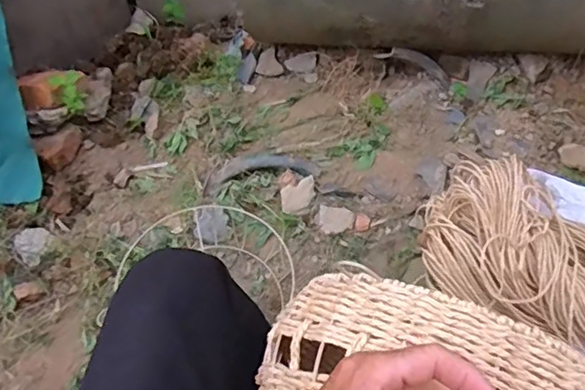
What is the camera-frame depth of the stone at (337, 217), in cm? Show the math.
Edges: (315, 219), (354, 219)
Physical span parallel to the image plane ≈ 7.6 cm
Span in pixels = 354 - 315 = 39 px
Focal length ≈ 540 px
Distance = focal length × physical span / span in pixels = 540 × 7.6 / 39 = 105.2 cm
